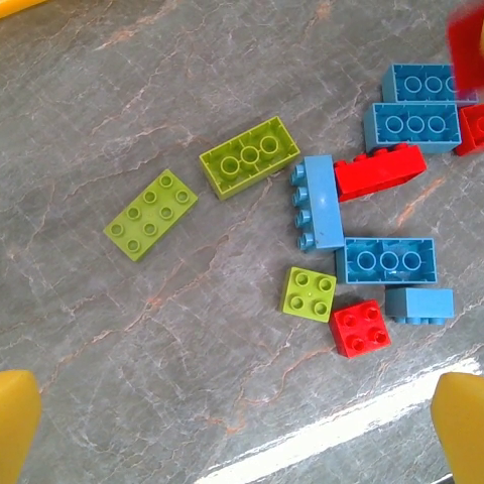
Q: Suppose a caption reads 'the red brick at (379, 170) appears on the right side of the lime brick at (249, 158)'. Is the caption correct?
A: Yes.
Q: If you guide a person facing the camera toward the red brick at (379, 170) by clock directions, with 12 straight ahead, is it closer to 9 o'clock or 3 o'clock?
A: 9 o'clock.
